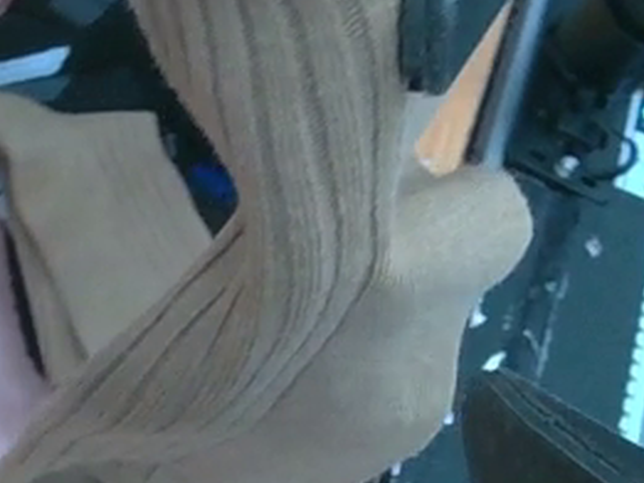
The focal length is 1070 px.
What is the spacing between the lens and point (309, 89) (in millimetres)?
121

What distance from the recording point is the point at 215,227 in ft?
1.625

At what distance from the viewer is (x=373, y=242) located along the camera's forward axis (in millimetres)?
142

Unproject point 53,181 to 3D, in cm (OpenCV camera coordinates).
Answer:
(-12.1, -2.7, 46.6)

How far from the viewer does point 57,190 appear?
1.524ft

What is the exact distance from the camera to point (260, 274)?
143 millimetres

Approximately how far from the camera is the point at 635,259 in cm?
66.2

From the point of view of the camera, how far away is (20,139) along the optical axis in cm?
46.7

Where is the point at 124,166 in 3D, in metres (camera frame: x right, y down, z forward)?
(-0.092, -0.035, 0.483)

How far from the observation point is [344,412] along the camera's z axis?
0.170 metres

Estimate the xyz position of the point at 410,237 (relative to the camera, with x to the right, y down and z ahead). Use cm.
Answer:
(1.2, 0.0, 15.2)

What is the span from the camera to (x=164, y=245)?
0.472 meters
